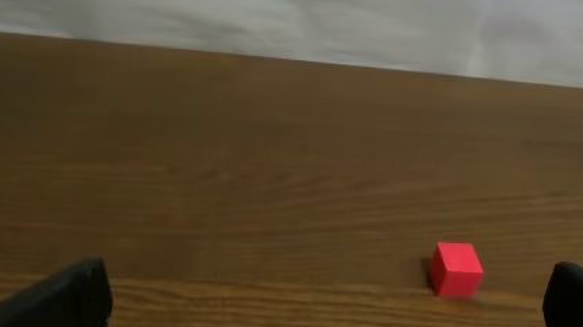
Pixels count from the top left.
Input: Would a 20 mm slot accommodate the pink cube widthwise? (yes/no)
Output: no
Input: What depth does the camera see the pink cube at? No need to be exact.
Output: 304 mm
